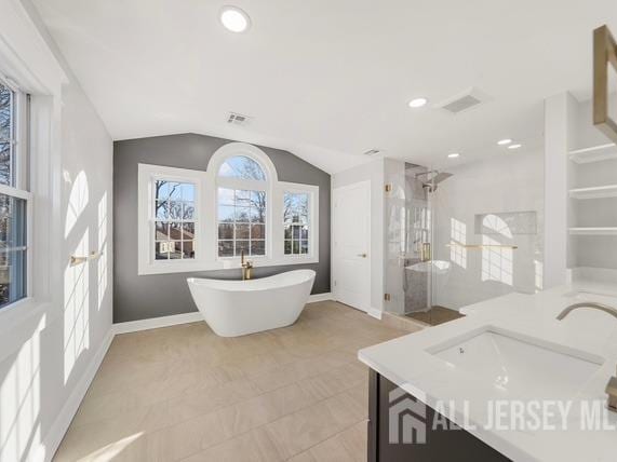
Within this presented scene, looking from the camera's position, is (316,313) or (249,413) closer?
(249,413)

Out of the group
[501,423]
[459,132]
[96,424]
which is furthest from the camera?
[459,132]

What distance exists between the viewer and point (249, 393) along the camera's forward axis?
201 centimetres

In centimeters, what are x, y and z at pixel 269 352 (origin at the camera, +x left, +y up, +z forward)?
(39, -123, 268)

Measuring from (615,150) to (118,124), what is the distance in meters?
4.29

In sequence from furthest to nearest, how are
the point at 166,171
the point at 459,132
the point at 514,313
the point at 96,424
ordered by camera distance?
the point at 166,171, the point at 459,132, the point at 96,424, the point at 514,313

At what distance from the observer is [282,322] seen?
334 cm

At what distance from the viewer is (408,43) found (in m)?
1.55

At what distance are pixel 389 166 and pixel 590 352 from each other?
125 inches

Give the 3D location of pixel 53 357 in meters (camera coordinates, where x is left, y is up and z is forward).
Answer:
(1.46, -0.72, 1.52)

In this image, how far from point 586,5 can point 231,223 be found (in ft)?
12.5

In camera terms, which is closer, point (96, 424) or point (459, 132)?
point (96, 424)

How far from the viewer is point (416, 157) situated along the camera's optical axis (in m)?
3.63

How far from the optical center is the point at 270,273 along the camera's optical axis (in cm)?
413

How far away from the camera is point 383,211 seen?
3698 millimetres

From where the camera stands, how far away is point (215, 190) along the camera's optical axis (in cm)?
372

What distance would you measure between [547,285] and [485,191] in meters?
2.04

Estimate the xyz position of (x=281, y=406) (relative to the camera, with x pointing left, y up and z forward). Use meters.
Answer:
(0.19, -1.24, 1.86)

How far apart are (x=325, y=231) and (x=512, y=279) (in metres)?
2.77

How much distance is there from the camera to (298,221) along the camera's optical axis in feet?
14.9

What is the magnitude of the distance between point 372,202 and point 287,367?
8.20 ft

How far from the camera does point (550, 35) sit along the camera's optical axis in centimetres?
146

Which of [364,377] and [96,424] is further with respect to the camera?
[364,377]
